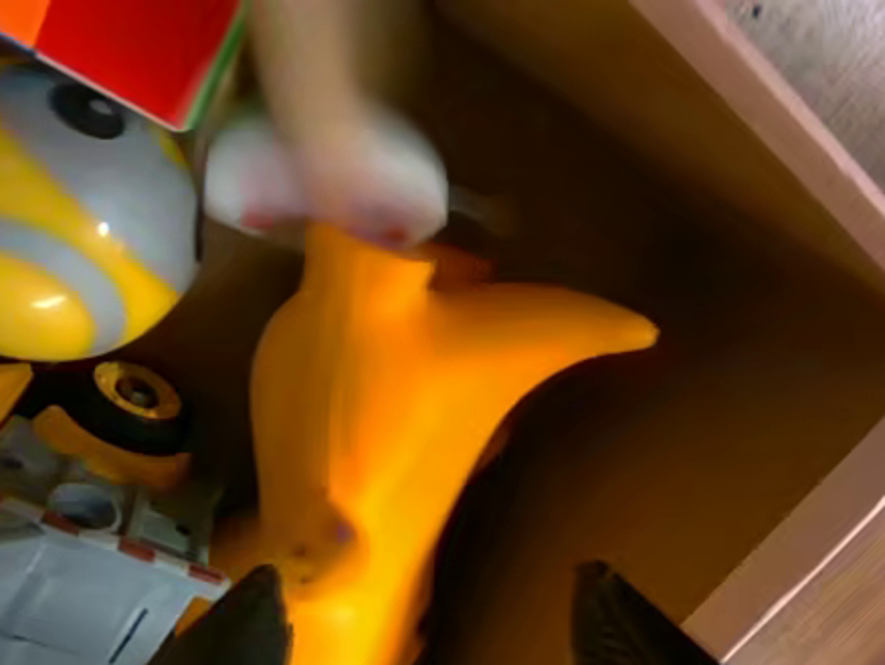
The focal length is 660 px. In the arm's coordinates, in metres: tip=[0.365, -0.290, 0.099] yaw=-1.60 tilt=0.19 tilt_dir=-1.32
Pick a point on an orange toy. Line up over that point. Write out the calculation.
Orange toy: at (401, 364)
Where the gripper would land: (394, 448)
Offset right in the picture ≈ 0.002 m
Offset up in the picture ≈ 0.018 m
Picture right, in the arm's axes = (cos(yaw), sin(yaw)) = (cos(-1.60), sin(-1.60)) = (-0.029, -1.000)
Picture up, in the arm's axes = (-sin(yaw), cos(yaw)) = (1.000, -0.029)
Move = offset right × picture right + offset up × picture up = 0.002 × (-0.029, -1.000) + 0.018 × (1.000, -0.029) = (0.018, -0.003) m
Goal = tip + move = (0.365, -0.290) + (0.018, -0.003) = (0.383, -0.293) m
Distance to move = √(0.018² + (-0.003)²) = 0.018 m
Lined up to begin with (within 0.02 m)? 0.018 < 0.02, so yes
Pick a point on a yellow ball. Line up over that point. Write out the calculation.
Yellow ball: at (27, 195)
Where the gripper would land: (394, 448)
Offset right in the picture ≈ -0.061 m
Offset up in the picture ≈ 0.051 m
Picture right, in the arm's axes = (cos(yaw), sin(yaw)) = (cos(-1.60), sin(-1.60)) = (-0.029, -1.000)
Picture up, in the arm's axes = (-sin(yaw), cos(yaw)) = (1.000, -0.029)
Move = offset right × picture right + offset up × picture up = -0.061 × (-0.029, -1.000) + 0.051 × (1.000, -0.029) = (0.053, 0.060) m
Goal = tip + move = (0.365, -0.290) + (0.053, 0.060) = (0.418, -0.230) m
Distance to move = √(0.053² + 0.060²) = 0.080 m
Lined up to begin with (within 0.02 m)? 0.080 ≥ 0.02, so no
